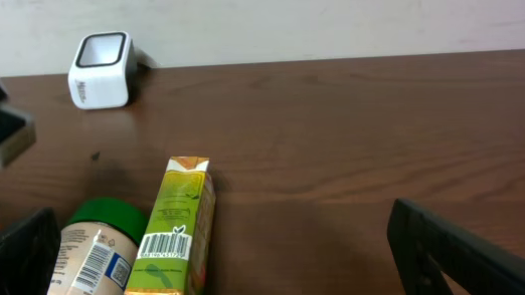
- fingertips to the green lid (centimeters): 16.9
